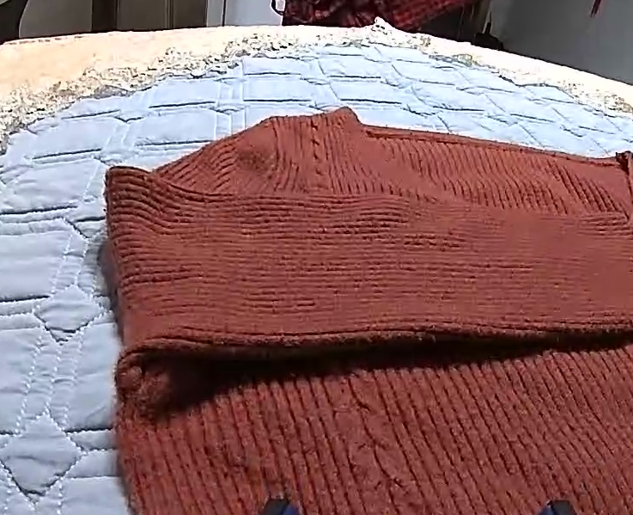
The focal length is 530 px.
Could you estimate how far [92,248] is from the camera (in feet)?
0.647

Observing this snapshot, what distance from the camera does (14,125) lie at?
29.8cm

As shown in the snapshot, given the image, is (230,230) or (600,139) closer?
(230,230)

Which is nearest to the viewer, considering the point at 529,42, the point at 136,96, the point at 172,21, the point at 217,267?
the point at 217,267

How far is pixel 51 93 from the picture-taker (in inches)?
13.75

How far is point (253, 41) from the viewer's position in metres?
0.429

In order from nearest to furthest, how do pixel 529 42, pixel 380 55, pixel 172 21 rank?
pixel 380 55
pixel 172 21
pixel 529 42

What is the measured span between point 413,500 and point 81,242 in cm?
16.1

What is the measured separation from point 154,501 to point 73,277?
102 millimetres

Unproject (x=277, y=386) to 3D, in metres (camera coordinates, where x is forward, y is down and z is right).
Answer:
(0.138, 0.034, -0.011)

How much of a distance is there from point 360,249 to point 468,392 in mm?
62

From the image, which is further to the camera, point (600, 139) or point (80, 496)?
point (600, 139)

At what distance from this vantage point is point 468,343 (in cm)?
15.3

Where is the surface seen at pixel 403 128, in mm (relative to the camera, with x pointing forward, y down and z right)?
(287, -73, 46)

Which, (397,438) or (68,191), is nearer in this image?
(397,438)

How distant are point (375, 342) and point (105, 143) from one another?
204mm

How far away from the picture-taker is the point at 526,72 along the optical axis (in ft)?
1.480

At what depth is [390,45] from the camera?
1.530ft

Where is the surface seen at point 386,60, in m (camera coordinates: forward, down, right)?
(0.419, -0.166, 0.051)

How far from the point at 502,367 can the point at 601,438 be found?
0.122ft

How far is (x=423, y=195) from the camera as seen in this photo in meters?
0.220

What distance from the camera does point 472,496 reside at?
0.113 metres

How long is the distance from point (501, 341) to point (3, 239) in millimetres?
202
